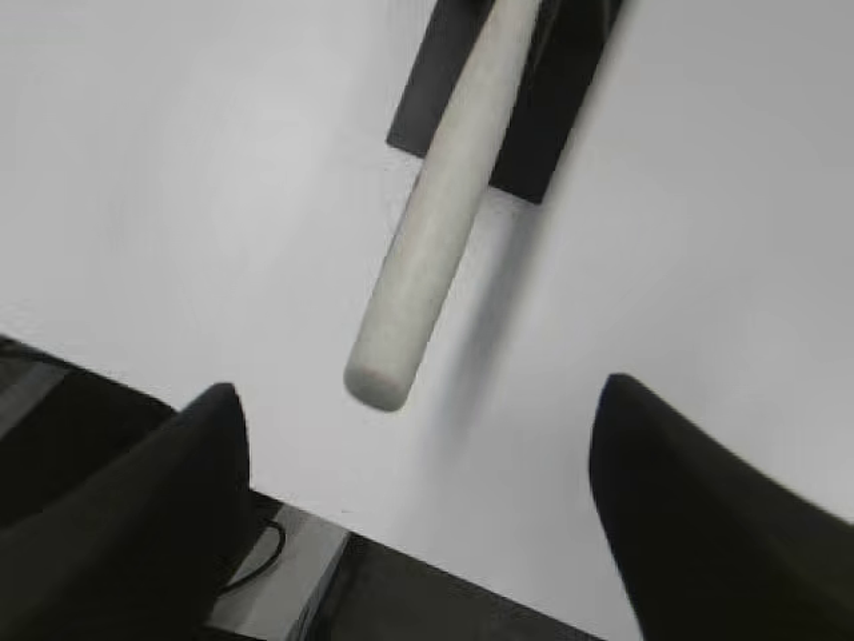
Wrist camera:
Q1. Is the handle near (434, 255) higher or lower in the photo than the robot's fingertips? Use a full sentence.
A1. The handle near (434, 255) is higher in the photo.

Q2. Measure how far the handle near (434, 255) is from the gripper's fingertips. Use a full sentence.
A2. From the end effector fingertips to the handle near (434, 255) it is 6.4 centimetres.

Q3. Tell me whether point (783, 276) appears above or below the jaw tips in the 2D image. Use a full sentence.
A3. Point (783, 276) appears above the jaw tips in the 2D image.

